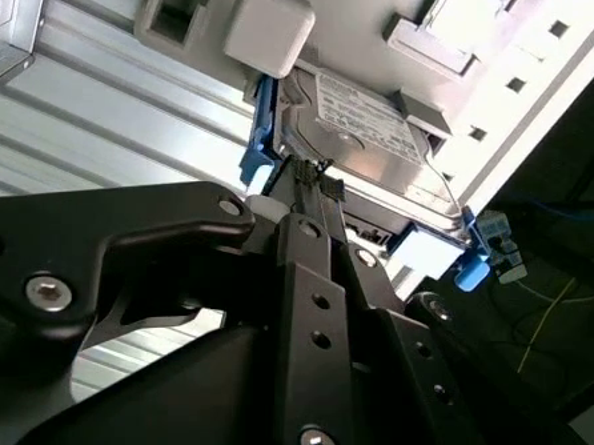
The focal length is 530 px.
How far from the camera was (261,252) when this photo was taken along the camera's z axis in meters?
0.118

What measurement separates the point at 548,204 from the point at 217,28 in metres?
1.145

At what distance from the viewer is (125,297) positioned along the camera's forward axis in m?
0.099

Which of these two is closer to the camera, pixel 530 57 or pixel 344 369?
pixel 344 369

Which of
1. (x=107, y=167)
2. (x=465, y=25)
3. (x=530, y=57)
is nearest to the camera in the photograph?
(x=465, y=25)

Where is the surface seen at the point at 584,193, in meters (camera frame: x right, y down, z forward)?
(0.685, -0.068, 1.284)

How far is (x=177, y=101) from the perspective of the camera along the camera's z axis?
35.9 centimetres

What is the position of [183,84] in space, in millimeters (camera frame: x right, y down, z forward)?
(-77, -93, 353)

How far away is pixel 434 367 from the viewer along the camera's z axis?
0.302 feet

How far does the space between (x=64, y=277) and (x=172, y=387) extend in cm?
2.2

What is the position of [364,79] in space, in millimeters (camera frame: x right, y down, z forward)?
(43, -92, 341)

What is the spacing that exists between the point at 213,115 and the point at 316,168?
0.698ft

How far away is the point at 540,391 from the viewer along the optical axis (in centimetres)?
168.5

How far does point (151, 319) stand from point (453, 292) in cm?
145.9

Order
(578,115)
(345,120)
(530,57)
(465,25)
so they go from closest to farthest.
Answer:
(345,120) → (465,25) → (530,57) → (578,115)

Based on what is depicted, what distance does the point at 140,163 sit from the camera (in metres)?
0.384

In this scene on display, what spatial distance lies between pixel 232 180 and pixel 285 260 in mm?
288

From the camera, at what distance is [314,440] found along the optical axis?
0.066 metres

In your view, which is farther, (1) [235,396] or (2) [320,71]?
(2) [320,71]

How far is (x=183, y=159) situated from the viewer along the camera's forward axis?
1.254 ft

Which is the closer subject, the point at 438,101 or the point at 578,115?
the point at 438,101

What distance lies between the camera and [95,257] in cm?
8.0

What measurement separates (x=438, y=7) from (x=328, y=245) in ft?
0.764
